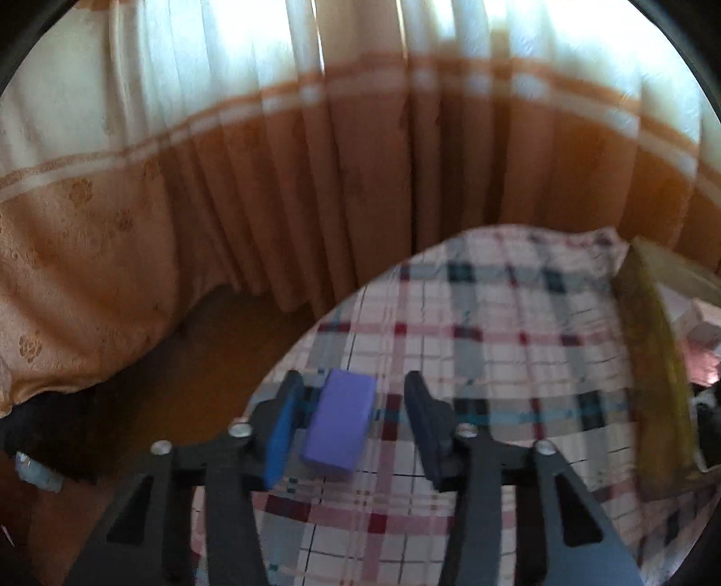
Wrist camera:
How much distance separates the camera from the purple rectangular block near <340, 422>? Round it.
10cm
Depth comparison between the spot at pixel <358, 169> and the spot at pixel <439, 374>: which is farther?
the spot at pixel <358, 169>
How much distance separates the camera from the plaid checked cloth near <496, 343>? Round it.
15cm
